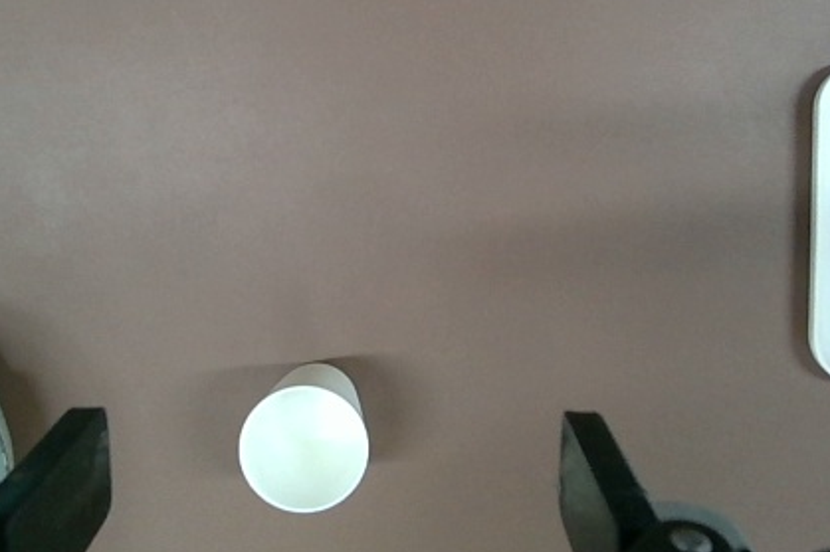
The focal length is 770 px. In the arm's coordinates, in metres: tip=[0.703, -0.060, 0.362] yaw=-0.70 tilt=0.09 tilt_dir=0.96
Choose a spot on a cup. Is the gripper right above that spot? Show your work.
Cup: pixel (304, 440)
Going straight down, the gripper lands at: (373, 252)
Gap right in the image ≈ -0.042 m
Gap up in the image ≈ -0.102 m
Image right, in the arm's axes = (cos(yaw), sin(yaw)) = (cos(-0.70), sin(-0.70)) = (0.765, -0.644)
Image up, in the arm's axes = (-sin(yaw), cos(yaw)) = (0.644, 0.765)
Move = gap right × image right + gap up × image up = -0.042 × (0.765, -0.644) + (-0.102) × (0.644, 0.765) = (-0.098, -0.051) m
Goal = tip + move = (0.703, -0.060) + (-0.098, -0.051) = (0.605, -0.111) m
Distance to move = √((-0.098)² + (-0.051)²) = 0.110 m
Lined up (within 0.02 m)? 0.110 ≥ 0.02, so no
